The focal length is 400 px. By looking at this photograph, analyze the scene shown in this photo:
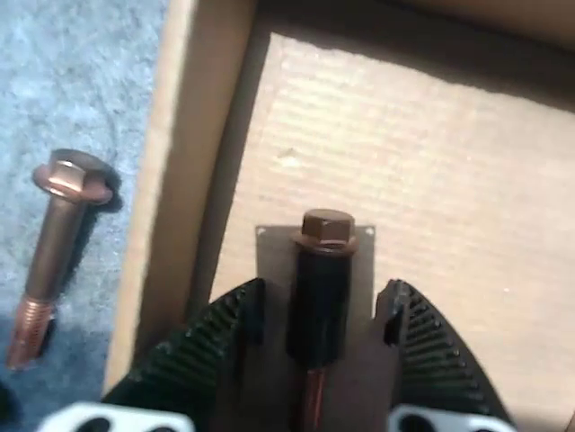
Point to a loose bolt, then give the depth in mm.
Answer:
(58, 244), 121 mm

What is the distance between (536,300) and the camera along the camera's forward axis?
0.138 m

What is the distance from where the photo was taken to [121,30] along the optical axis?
0.119 m

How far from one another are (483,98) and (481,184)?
2.6 centimetres

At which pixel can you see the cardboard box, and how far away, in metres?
(171,180), 0.081 metres

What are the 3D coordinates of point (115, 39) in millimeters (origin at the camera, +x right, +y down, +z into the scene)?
(-53, -52, 119)

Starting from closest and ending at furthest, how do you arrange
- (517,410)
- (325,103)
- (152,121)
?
(152,121), (325,103), (517,410)

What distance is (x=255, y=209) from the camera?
0.421 ft

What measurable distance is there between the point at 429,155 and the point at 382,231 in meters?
0.028

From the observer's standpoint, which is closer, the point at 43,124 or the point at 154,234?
the point at 154,234

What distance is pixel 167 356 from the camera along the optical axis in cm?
9.0

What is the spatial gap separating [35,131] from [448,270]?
137mm

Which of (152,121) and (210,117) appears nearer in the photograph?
(152,121)

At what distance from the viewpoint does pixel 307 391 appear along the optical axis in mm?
121

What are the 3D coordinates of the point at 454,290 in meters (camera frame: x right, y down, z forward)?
(0.052, 0.025, 0.136)

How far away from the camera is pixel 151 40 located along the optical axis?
11.9cm

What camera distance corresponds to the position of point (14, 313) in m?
0.135

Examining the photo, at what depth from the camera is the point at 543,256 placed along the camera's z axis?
0.134 metres

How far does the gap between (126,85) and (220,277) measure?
65mm
